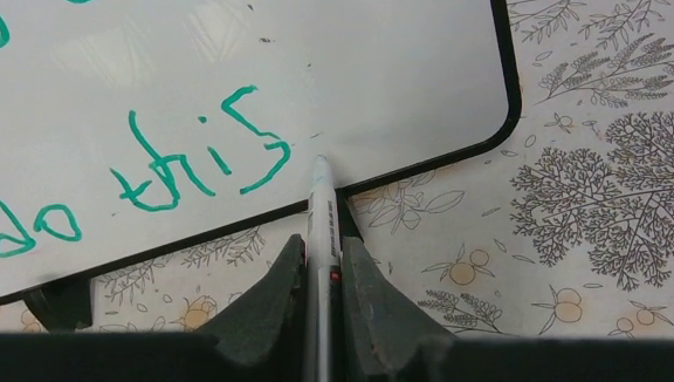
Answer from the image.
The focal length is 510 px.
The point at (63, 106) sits 8.4 inches from the camera.
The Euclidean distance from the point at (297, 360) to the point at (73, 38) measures 6.7 inches.
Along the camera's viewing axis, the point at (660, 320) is 8.4 inches out.
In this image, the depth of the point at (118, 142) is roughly 8.7 inches.
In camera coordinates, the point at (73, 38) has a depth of 7.8 inches.
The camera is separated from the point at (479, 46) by 8.2 inches.
